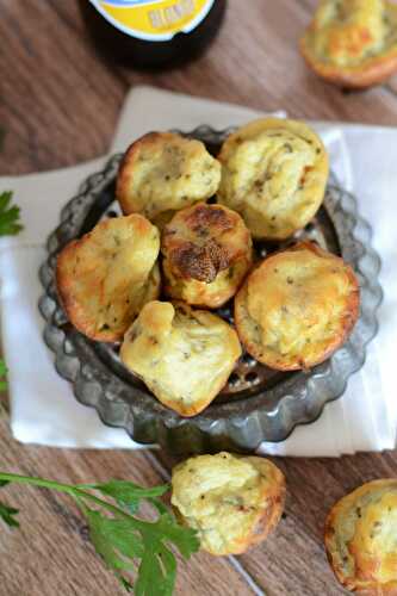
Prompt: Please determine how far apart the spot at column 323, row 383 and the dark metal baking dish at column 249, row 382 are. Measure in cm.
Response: 3.3

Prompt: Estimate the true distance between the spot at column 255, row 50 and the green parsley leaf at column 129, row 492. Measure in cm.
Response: 26.0

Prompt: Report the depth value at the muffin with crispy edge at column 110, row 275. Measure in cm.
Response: 56.2

